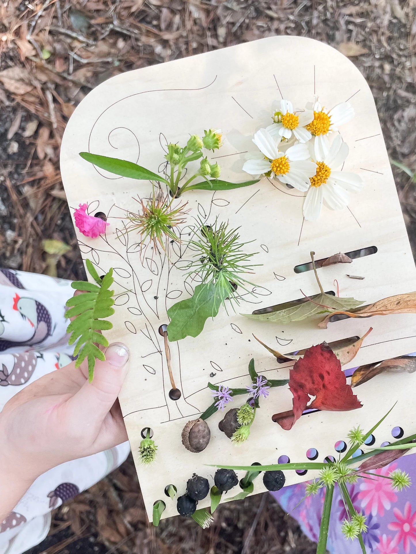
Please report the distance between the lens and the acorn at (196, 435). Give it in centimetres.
About 29.9 cm.
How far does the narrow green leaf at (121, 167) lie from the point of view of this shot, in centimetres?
About 29.5 cm.
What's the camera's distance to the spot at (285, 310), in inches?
About 11.9 in.
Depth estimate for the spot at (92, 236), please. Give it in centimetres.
About 30.6 cm.
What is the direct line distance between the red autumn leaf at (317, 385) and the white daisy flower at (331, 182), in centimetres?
About 10.5 cm.
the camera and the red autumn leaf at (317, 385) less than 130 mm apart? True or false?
False.
